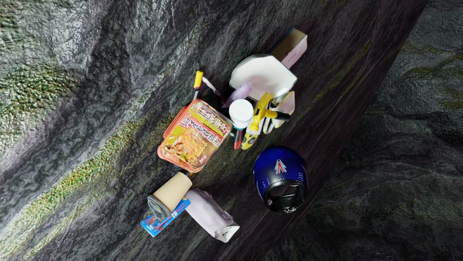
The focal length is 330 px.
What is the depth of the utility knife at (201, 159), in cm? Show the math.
Edge pixels: (212, 144), (189, 176)
Actual size parallel to the image plane: about 13.1 cm
Size in the image = sqrt((212 - 189)^2 + (176 - 144)^2) = 39 px
Distance = focal length * actual size / size in the image = 330 * 13.1 / 39 = 110.8 cm
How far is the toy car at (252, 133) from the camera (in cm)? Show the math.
Edge pixels: (252, 117), (241, 148)
Actual size parallel to the image plane: about 12.5 cm
Size in the image = sqrt((252 - 241)^2 + (148 - 117)^2) = 33 px
Distance = focal length * actual size / size in the image = 330 * 12.5 / 33 = 125.0 cm
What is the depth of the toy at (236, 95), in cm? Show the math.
Edge pixels: (222, 108), (251, 84)
Actual size parallel to the image plane: about 11.5 cm
Size in the image = sqrt((251 - 222)^2 + (108 - 84)^2) = 38 px
Distance = focal length * actual size / size in the image = 330 * 11.5 / 38 = 99.9 cm
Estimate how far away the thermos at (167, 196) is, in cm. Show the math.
Edge pixels: (152, 211), (191, 180)
Actual size parallel to the image plane: about 15.4 cm
Size in the image = sqrt((191 - 152)^2 + (211 - 180)^2) = 50 px
Distance = focal length * actual size / size in the image = 330 * 15.4 / 50 = 101.6 cm
